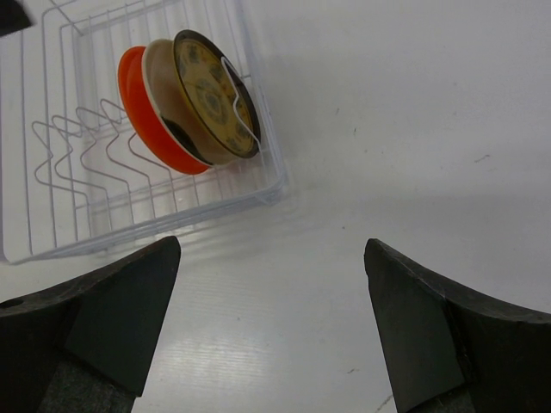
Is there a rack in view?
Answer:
yes
